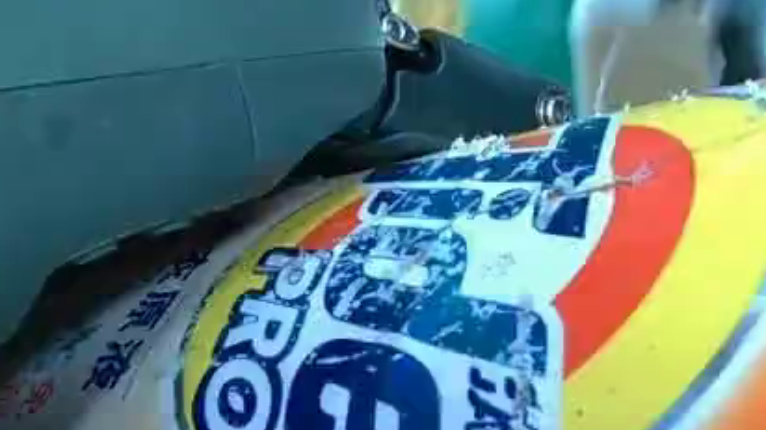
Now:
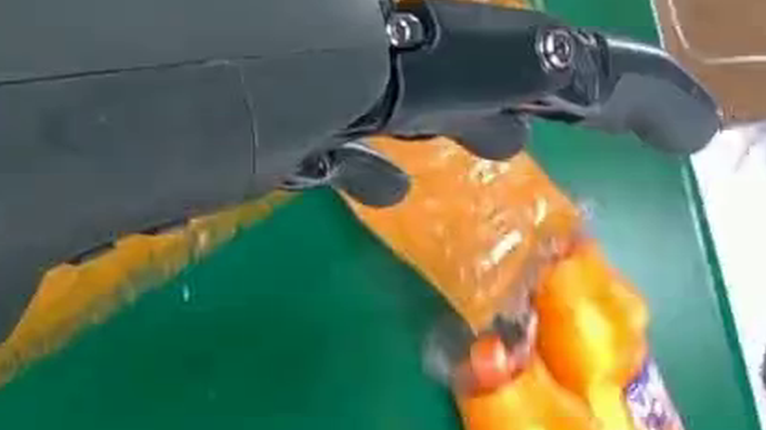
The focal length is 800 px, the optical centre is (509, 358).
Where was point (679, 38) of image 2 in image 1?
hidden
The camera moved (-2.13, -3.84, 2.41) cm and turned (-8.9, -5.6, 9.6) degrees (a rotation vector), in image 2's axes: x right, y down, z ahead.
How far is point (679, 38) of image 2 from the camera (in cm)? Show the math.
Same point in image 1: hidden, so can't triangulate
Estimated depth ~ 64.3 cm
